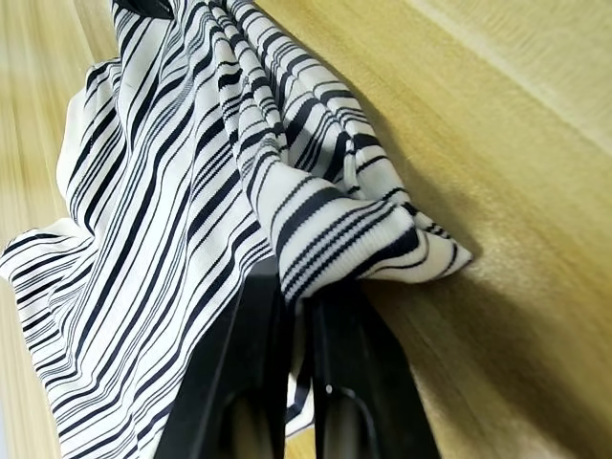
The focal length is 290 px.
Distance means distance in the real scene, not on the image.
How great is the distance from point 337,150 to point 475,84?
4.1 centimetres

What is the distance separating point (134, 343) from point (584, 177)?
20.0 centimetres

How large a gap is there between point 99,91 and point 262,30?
147 millimetres

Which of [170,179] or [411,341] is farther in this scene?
[170,179]

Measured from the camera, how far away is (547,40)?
2.71 inches

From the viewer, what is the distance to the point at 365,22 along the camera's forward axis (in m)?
0.099

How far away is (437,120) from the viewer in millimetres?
84

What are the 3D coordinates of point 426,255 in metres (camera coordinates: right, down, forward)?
(0.027, 0.002, 0.066)

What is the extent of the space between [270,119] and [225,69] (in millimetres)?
39

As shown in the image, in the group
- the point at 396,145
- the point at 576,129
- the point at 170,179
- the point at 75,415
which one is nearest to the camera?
the point at 576,129

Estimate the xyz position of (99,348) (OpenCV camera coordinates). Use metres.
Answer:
(-0.132, 0.065, 0.184)

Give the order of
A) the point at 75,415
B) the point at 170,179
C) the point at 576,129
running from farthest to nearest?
the point at 75,415
the point at 170,179
the point at 576,129

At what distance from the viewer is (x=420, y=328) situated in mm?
82

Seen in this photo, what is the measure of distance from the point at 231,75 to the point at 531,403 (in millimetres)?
143

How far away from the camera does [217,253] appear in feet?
0.389

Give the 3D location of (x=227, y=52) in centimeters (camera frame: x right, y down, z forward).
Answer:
(-3.4, -7.9, 11.9)

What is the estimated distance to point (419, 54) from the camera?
8.8 cm

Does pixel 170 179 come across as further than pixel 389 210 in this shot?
Yes

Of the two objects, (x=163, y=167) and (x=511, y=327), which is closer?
(x=511, y=327)

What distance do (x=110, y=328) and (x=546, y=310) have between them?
212 mm

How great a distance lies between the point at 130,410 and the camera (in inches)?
6.49

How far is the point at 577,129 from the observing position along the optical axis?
0.216ft

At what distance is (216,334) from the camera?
61mm
